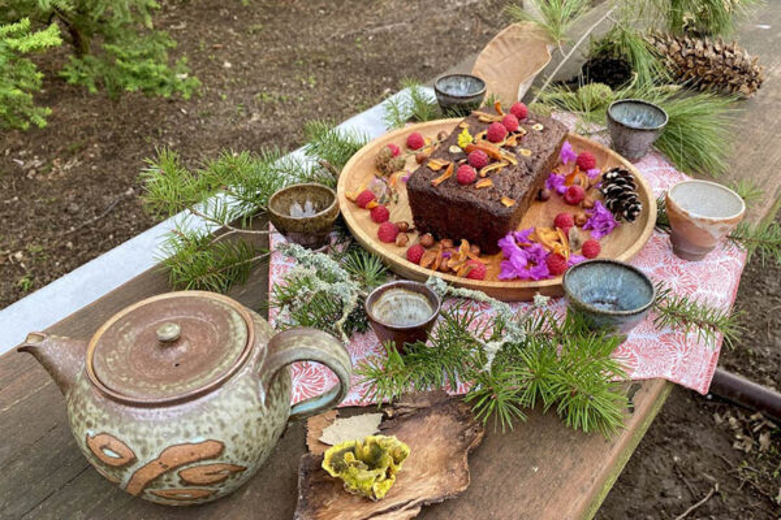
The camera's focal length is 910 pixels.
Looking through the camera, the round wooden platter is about 95.6 centimeters away.
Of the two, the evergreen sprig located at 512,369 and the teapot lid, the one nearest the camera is the teapot lid.
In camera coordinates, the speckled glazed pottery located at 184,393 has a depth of 61.2 centimeters.
